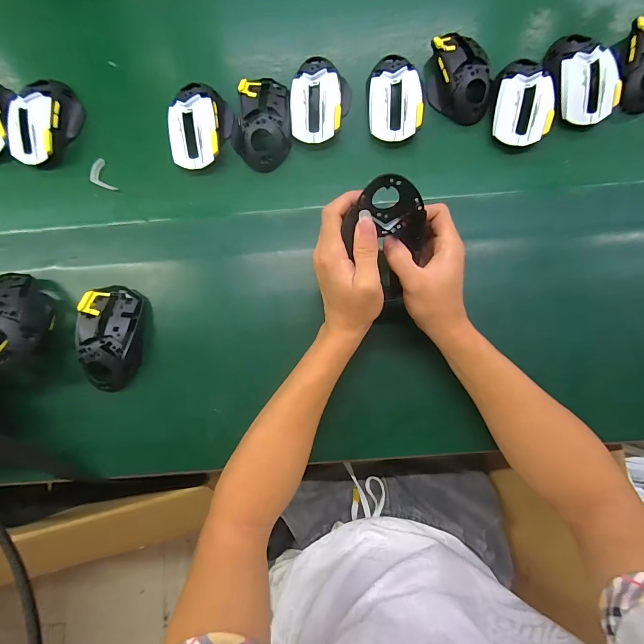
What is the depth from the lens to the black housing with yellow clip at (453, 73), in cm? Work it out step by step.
Edges: (457, 33), (457, 124)
Actual span across the view ≈ 11.4 cm
Span in pixels = 124 - 33 = 91 px
Focal length ≈ 340 px
Depth = focal length · actual span / span in pixels = 340 · 11.4 / 91 = 42.6 cm
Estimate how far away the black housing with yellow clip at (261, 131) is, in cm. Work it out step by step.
Edges: (262, 78), (261, 172)
Actual span across the view ≈ 11.7 cm
Span in pixels = √((262 - 261)² + (172 - 78)²) = 94 px
Depth = focal length · actual span / span in pixels = 340 · 11.7 / 94 = 42.3 cm
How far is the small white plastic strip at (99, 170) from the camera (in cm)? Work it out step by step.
Edges: (99, 158), (115, 191)
Actual span across the view ≈ 4.8 cm
Span in pixels = √((115 - 99)² + (191 - 158)²) = 37 px
Depth = focal length · actual span / span in pixels = 340 · 4.8 / 37 = 44.1 cm
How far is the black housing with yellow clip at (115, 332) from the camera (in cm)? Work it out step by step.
Edges: (113, 285), (104, 391)
Actual span across the view ≈ 12.2 cm
Span in pixels = √((113 - 104)² + (391 - 285)²) = 106 px
Depth = focal length · actual span / span in pixels = 340 · 12.2 / 106 = 39.1 cm
